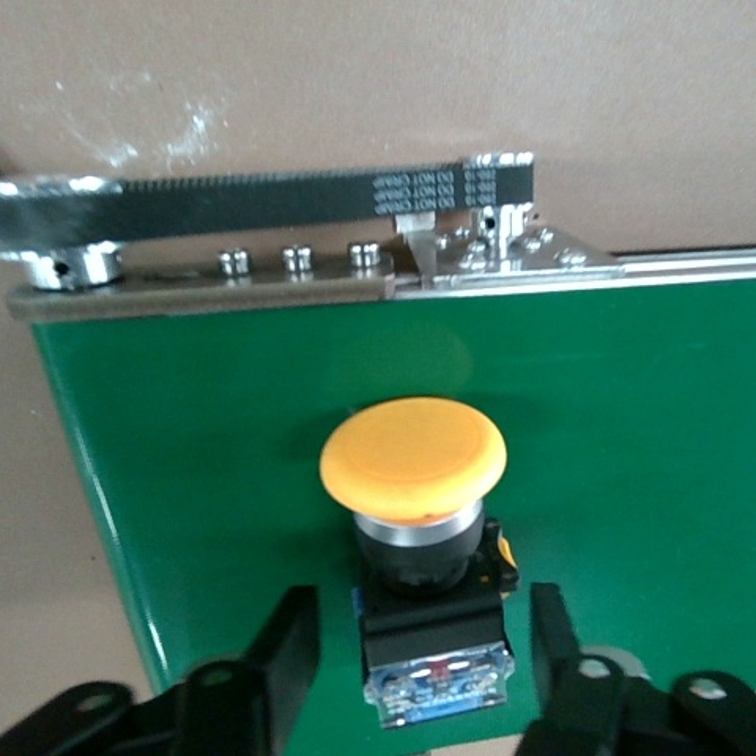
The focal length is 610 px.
**Question:** If the orange-capped button at x=415, y=473 rolls and bumps the conveyor belt at x=711, y=457, does the conveyor belt at x=711, y=457 get pushed left or right as the camera sees it?
**Answer:** Right.

**Question:** Suppose an object were set at the exact midpoint of the conveyor belt at x=711, y=457 and the orange-capped button at x=415, y=473. Would it show up right of the conveyor belt at x=711, y=457 in the image?
**Answer:** No.

